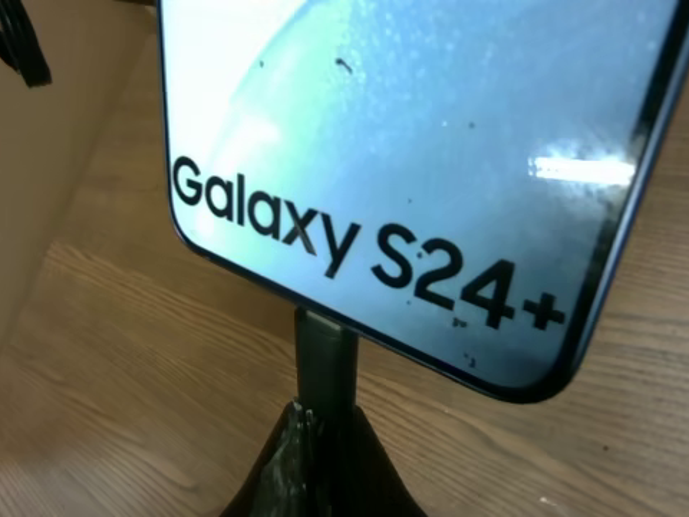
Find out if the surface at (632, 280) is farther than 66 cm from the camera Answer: No
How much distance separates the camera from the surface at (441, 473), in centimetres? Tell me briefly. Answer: It's 34.9 cm away.
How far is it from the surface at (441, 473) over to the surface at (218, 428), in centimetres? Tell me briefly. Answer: Around 22.5 cm, point to point.
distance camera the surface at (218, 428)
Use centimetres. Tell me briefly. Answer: Somewhere near 45.8 cm.
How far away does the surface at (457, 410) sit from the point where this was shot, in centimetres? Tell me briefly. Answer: Somewhere near 35.7 cm.
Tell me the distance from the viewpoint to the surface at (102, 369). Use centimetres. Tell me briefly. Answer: Looks like 57.1 cm.
